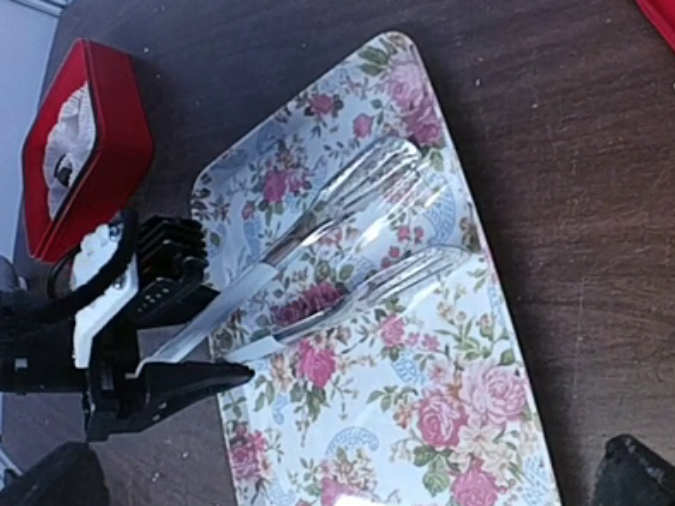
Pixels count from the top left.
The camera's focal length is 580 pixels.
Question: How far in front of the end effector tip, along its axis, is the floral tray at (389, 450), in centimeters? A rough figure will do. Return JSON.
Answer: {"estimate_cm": 14}

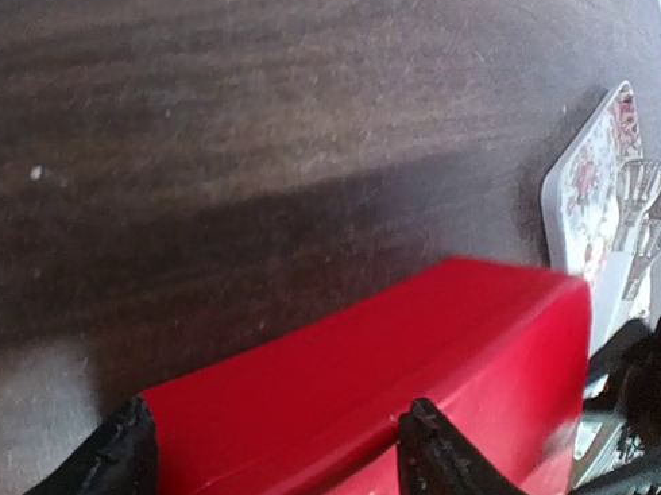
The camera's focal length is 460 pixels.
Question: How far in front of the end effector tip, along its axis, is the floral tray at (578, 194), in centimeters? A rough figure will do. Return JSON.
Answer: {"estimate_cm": 19}

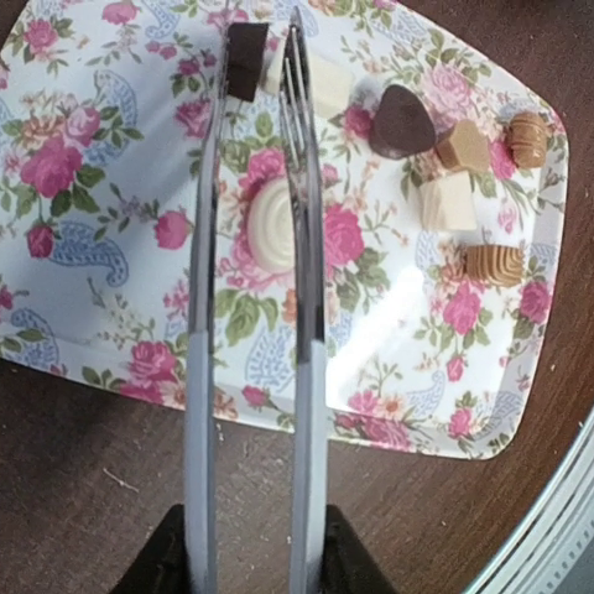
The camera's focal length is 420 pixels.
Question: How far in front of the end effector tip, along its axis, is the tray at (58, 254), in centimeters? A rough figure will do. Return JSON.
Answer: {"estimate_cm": 8}

